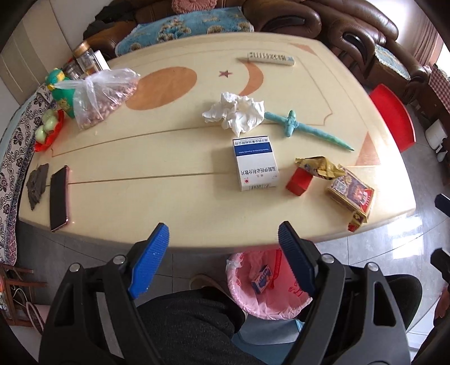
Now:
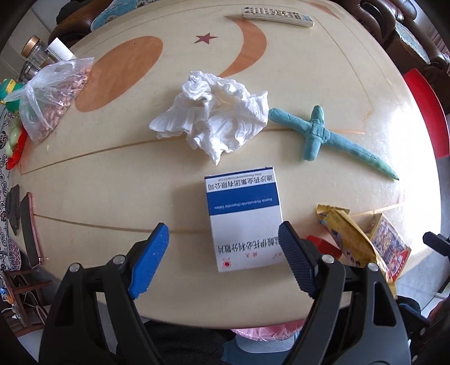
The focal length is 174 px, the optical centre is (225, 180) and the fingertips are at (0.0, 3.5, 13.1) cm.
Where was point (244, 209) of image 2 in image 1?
[254, 153]
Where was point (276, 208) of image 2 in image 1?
[271, 153]
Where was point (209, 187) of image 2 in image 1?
[236, 143]
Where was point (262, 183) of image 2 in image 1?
[263, 142]
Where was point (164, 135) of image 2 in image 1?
[210, 120]
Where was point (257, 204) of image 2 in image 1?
[260, 151]
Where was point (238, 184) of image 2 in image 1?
[250, 142]
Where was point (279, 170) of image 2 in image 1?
[271, 141]
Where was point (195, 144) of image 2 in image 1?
[228, 124]
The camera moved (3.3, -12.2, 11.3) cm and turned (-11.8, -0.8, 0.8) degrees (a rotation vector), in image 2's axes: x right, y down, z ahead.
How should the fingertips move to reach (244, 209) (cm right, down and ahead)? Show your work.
Same point in image 1: (254, 153)
Lens distortion: small
Without the rotation = (254, 153) rotated by (11.8, 0.8, -0.8) degrees = (258, 114)
Shift in y = 114 - 209 = -95 px
Pixels from centre = 114 - 180 = -66 px
Depth = (focal length * move down - pixels from centre * move ahead) / shift = (174 * (-12.2) - (-66) * 11.3) / (-95) = (-2122.8 - (-745.8)) / (-95) = -1377 / (-95) = 14.5 cm
Right of the camera = (x - centre x) * depth / focal length = (244 - 225) * 14.5 / 174 = 1.6 cm
Down from the camera = (y - centre y) * depth / focal length = (209 - 180) * 14.5 / 174 = 2.4 cm
Offset = (right, down, depth) - fingertips = (1.6, 2.4, 14.5) - (0.0, 3.5, 13.1) = (1.6, -1.1, 1.4) cm
Between the fingers? no
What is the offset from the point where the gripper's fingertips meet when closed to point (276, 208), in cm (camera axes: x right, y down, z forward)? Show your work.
Same point in image 1: (271, 153)
Lens distortion: small
Without the rotation = (271, 153) rotated by (11.8, 0.8, -0.8) degrees = (276, 114)
Shift in y = 114 - 208 = -94 px
Pixels from centre = 114 - 180 = -66 px
Depth = (focal length * move down - pixels from centre * move ahead) / shift = (174 * (-12.2) - (-66) * 11.3) / (-94) = (-2122.8 - (-745.8)) / (-94) = -1377 / (-94) = 14.6 cm
Right of the camera ≈ 4.5 cm
Down from the camera ≈ 2.4 cm
Offset = (right, down, depth) - fingertips = (4.5, 2.4, 14.6) - (0.0, 3.5, 13.1) = (4.5, -1.1, 1.5) cm
Between the fingers? no
